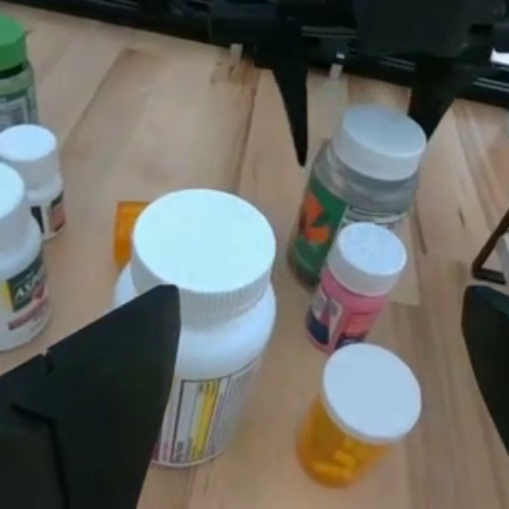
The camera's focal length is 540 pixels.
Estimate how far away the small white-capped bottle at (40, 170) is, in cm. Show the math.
Real size ≈ 6.0 cm
Edges: (13, 126), (64, 210)
Apparent size = √((64 − 13)² + (210 − 126)²) = 98 px
Distance from the camera = focal length × real size ÷ apparent size = 540 × 6.0 ÷ 98 = 33.1 cm
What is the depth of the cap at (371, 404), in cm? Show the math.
Real size ≈ 4.4 cm
Edges: (371, 345), (371, 443)
Apparent size = 443 − 345 = 98 px
Distance from the camera = focal length × real size ÷ apparent size = 540 × 4.4 ÷ 98 = 24.2 cm
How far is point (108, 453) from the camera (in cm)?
7.3
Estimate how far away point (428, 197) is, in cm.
45.5
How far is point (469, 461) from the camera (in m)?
0.291
